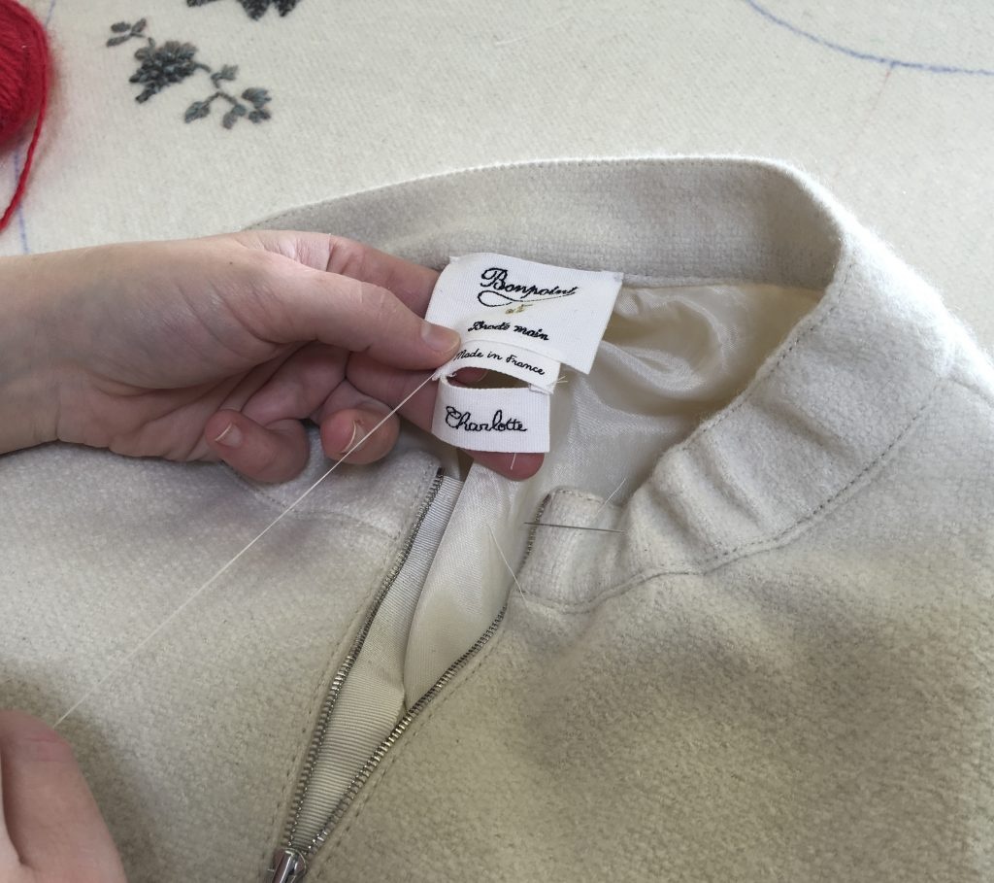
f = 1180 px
Let me know the length of the metal zipper teeth at pixel (348, 663).
A. 12 cm
B. 35 cm
C. 59 cm
D. 20 cm
Answer:
A. 12 cm
How far into the scene is the metal zipper teeth at pixel (348, 663), counting from the camera?
A. 20 cm
B. 36 cm
Answer:
B. 36 cm
